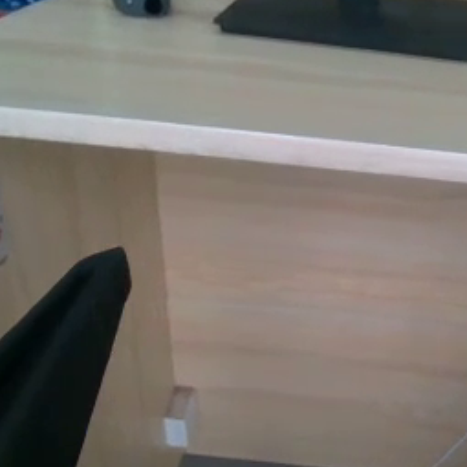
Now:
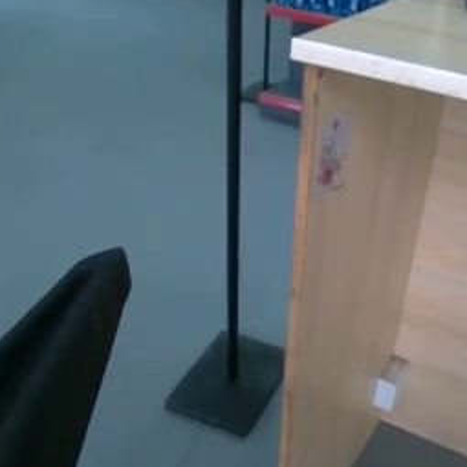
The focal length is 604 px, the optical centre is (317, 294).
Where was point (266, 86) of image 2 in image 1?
hidden
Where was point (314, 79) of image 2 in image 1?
out of view
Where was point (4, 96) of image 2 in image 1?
out of view
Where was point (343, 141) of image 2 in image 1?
out of view
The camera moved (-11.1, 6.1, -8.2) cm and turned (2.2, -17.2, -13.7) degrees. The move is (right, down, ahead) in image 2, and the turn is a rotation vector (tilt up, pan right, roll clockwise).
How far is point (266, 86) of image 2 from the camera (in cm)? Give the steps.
Match in image 1: hidden, so can't triangulate
Estimated depth ≈ 301.5 cm
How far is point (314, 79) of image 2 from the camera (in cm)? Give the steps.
Match in image 1: out of view, so can't triangulate
Estimated depth ≈ 53.4 cm
